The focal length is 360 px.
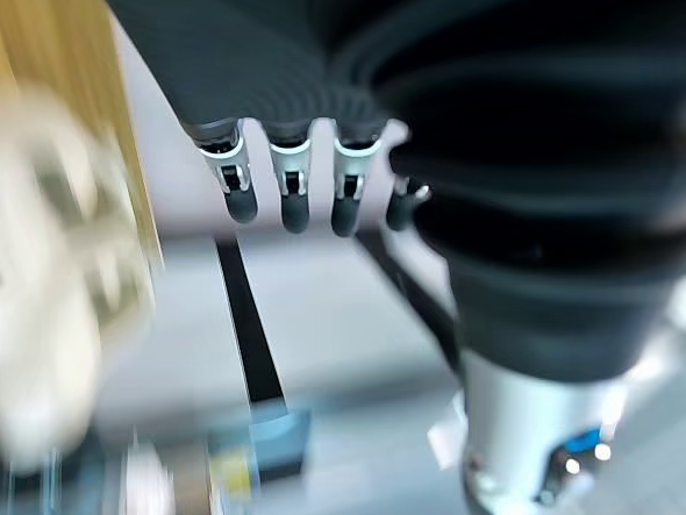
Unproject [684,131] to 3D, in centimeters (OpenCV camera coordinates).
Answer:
(4.6, -1.7, 4.9)

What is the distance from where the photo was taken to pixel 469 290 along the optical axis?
0.248 ft

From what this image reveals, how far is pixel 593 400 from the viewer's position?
0.080 meters

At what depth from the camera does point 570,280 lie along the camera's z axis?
60 millimetres

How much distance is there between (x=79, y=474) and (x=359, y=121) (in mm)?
251

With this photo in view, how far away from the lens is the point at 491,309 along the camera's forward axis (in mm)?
73

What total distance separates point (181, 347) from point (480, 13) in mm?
291

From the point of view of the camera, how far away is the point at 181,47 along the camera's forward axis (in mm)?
65

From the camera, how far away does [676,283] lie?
0.192 feet

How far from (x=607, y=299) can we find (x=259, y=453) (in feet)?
0.937

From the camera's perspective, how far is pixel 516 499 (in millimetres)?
109

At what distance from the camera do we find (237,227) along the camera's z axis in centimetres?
42.6

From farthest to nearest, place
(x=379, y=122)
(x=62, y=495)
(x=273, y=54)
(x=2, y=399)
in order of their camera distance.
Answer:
(x=62, y=495) > (x=2, y=399) > (x=379, y=122) > (x=273, y=54)

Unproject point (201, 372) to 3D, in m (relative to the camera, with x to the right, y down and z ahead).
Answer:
(-0.105, 0.086, 0.269)

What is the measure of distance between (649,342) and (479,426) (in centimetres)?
5.0

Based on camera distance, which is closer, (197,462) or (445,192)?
(445,192)

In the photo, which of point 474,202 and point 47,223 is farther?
point 47,223

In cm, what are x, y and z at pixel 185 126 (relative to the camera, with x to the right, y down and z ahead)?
(-4.0, -3.4, 9.6)

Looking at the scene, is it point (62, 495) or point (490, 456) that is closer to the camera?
point (490, 456)

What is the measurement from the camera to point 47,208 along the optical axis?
6.64 inches

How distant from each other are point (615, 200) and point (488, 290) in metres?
0.026

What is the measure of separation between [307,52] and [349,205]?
0.095 meters

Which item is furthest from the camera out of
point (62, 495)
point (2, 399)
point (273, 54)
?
point (62, 495)
